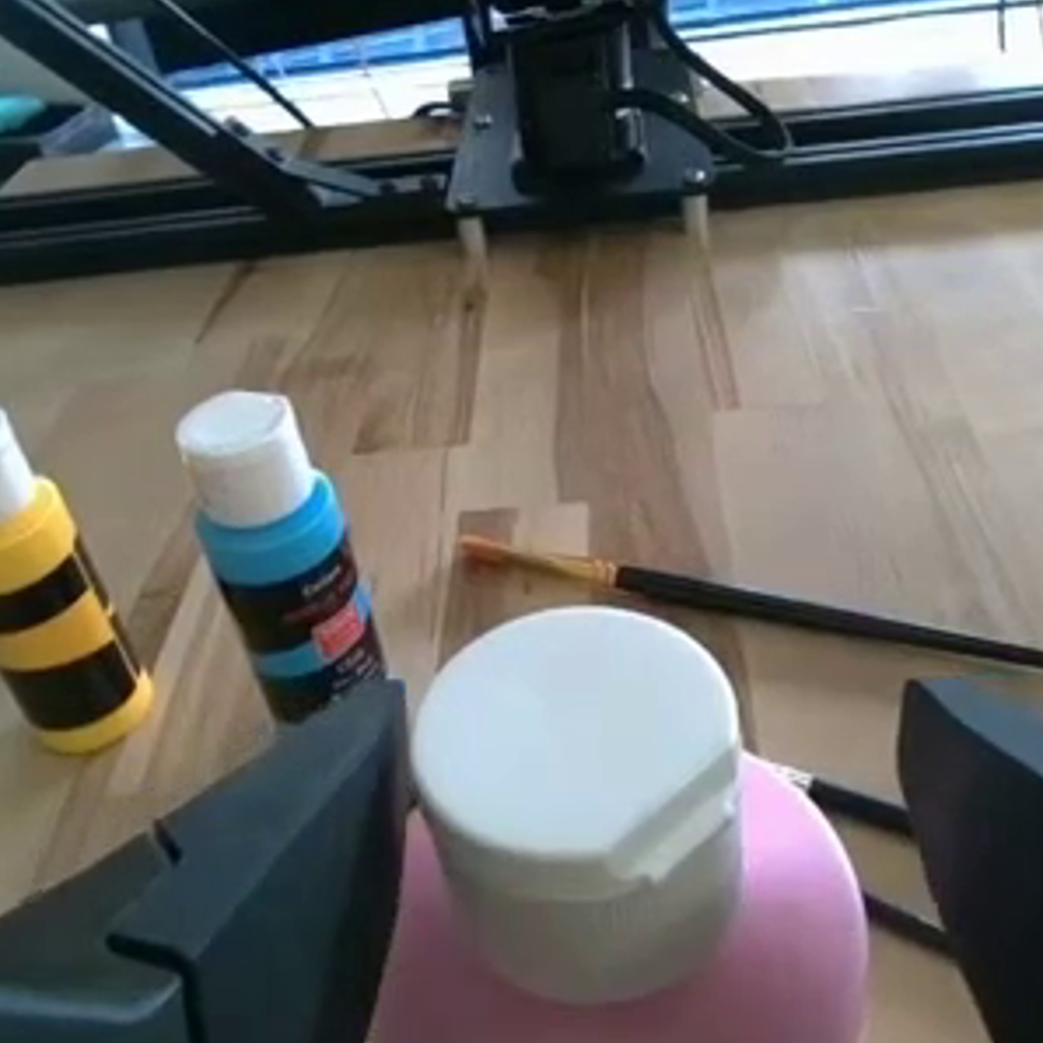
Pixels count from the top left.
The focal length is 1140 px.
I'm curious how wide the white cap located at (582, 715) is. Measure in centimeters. approx. 2.4 centimeters
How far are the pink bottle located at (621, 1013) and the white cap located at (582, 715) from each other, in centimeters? approx. 2.6 centimeters
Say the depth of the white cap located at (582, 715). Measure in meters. approx. 0.092 meters
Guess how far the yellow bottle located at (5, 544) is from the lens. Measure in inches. approx. 10.8 inches
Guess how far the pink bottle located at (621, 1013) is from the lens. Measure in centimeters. approx. 9.6 centimeters
